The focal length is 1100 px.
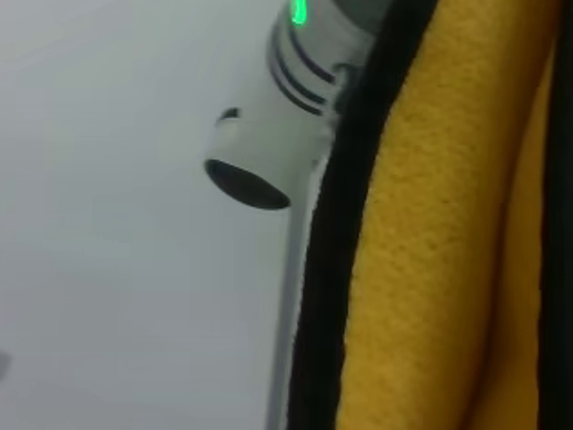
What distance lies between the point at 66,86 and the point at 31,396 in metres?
0.218

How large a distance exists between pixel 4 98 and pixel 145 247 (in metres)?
0.145

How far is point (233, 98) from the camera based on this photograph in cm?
80.4

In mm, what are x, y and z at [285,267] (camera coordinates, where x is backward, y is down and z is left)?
(-800, 38, 1)

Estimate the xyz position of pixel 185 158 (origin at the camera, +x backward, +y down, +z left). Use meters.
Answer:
(-0.791, -0.041, 0.072)

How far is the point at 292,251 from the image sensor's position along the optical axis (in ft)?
2.629

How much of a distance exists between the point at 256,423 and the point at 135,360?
97 mm

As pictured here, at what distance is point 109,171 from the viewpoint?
78.0 centimetres

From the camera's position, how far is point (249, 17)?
808 millimetres

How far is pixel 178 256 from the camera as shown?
784 mm

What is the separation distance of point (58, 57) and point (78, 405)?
0.806 ft

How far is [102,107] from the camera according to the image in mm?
782

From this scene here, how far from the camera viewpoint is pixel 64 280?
0.768 meters

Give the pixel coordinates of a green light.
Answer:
(300, 9)

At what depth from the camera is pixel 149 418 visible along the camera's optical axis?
771mm
